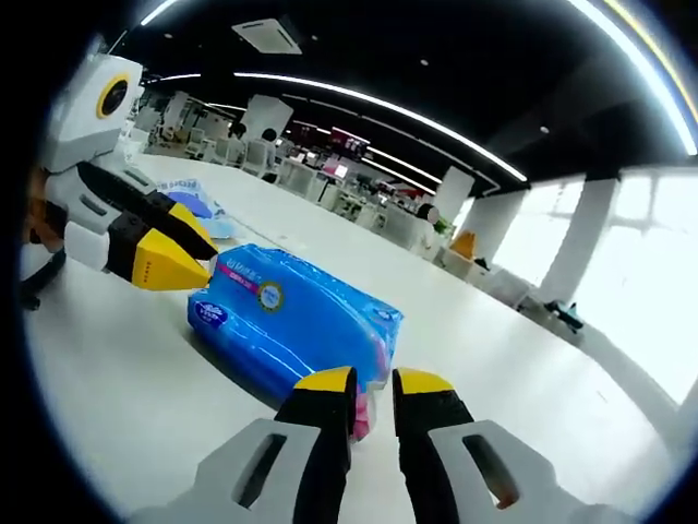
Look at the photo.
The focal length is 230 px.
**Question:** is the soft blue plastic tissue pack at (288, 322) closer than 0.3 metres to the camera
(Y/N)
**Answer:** Y

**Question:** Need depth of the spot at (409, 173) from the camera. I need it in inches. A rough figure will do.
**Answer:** roughly 172 inches

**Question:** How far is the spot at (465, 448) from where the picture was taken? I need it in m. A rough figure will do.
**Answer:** roughly 0.05 metres

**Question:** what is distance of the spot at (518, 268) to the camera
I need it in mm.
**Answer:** roughly 2365 millimetres

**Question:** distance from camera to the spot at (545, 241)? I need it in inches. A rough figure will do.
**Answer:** roughly 80 inches

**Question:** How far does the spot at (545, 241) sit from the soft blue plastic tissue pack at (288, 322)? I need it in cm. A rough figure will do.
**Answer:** roughly 284 centimetres

